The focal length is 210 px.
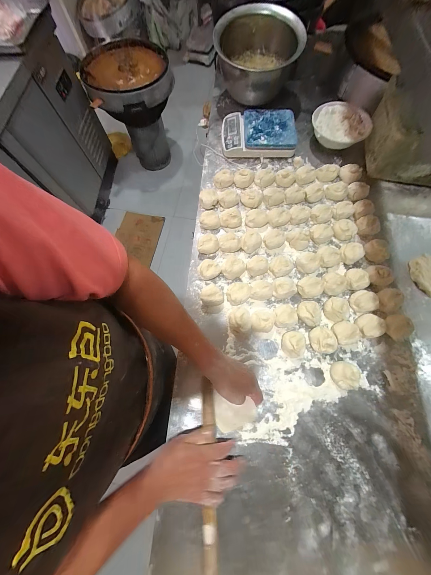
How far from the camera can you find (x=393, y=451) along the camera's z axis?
38.2 cm

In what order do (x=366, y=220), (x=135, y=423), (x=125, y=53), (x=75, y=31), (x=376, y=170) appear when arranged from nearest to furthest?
(x=135, y=423)
(x=366, y=220)
(x=376, y=170)
(x=125, y=53)
(x=75, y=31)

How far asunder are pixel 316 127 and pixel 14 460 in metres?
0.811

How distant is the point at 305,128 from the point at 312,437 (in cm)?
78.8

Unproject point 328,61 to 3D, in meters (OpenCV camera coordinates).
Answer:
(0.337, -0.675, 0.615)

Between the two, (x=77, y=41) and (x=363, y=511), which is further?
(x=77, y=41)

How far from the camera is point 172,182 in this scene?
1.484 meters

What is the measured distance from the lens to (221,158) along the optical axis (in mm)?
601

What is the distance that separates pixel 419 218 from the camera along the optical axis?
0.511m

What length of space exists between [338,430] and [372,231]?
441 millimetres

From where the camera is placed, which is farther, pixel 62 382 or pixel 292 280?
pixel 292 280

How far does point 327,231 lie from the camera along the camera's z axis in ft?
1.643

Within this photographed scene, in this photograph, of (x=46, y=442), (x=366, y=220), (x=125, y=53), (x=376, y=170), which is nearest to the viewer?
(x=46, y=442)

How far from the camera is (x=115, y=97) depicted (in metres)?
0.902

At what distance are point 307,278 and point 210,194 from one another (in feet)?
1.070

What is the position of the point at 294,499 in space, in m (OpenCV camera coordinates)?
(0.142, 0.383, 0.372)

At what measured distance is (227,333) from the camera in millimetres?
465

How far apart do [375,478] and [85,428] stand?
496mm

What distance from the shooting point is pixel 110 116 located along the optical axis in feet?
3.526

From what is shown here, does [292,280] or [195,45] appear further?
[195,45]

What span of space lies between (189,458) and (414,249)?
66.7cm

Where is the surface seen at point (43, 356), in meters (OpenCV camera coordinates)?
(-0.134, 0.054, 0.160)

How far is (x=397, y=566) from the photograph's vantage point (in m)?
0.335
